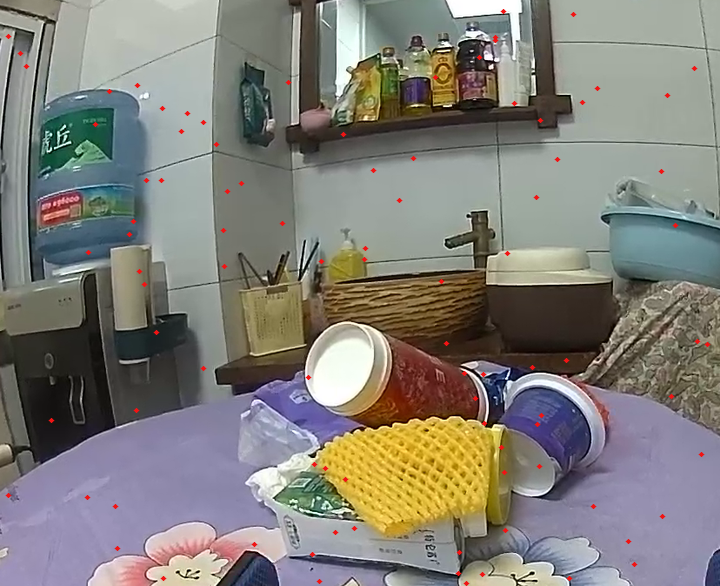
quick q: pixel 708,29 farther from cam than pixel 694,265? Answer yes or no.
yes
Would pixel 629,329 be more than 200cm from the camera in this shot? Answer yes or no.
no
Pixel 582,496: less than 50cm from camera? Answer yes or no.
yes
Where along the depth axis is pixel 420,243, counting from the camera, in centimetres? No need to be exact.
around 144cm
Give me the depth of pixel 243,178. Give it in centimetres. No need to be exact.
around 130cm
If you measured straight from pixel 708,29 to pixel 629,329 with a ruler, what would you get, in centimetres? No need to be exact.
around 98cm
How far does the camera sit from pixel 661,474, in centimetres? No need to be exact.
around 36cm
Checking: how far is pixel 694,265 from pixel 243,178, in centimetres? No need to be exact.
around 103cm
